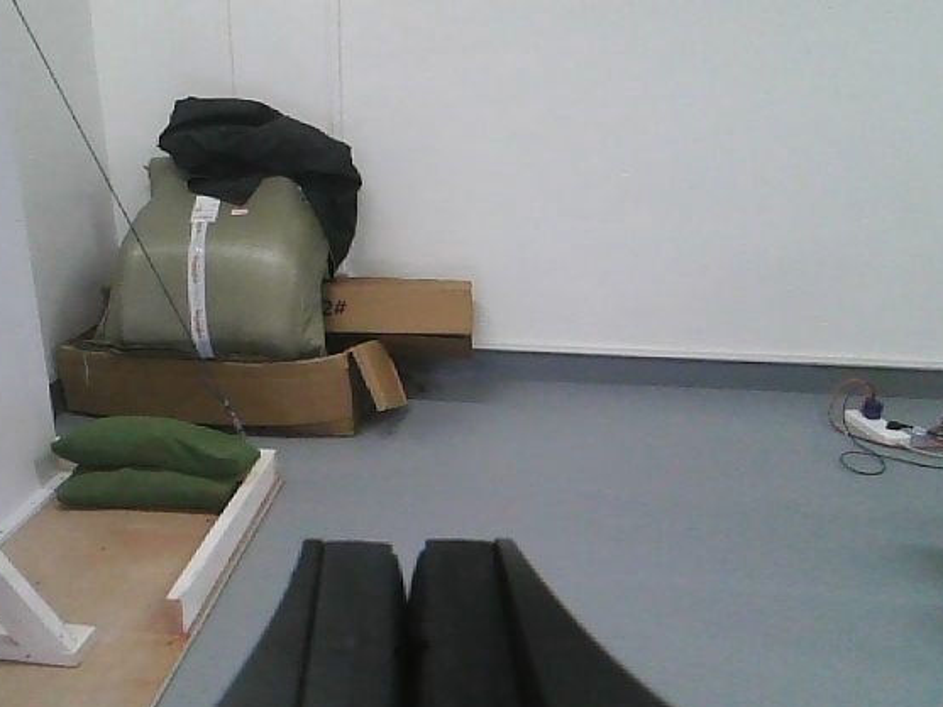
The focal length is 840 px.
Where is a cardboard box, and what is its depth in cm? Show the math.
Pixel: (315, 396)
Endpoints: (63, 387), (402, 387)
Span in the image = 402 - 63 = 339 px
Physical span ~ 97.6 cm
Depth = focal length * physical span / span in the image = 840 * 97.6 / 339 = 241.8 cm
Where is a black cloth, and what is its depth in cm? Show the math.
Pixel: (229, 142)
Endpoints: (174, 112), (357, 218)
Span in the image = sqrt((357 - 174)**2 + (218 - 112)**2) = 211 px
Physical span ~ 59.8 cm
Depth = focal length * physical span / span in the image = 840 * 59.8 / 211 = 238.1 cm
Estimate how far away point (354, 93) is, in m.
2.562
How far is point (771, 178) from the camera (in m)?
2.489
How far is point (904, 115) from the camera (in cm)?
238.9
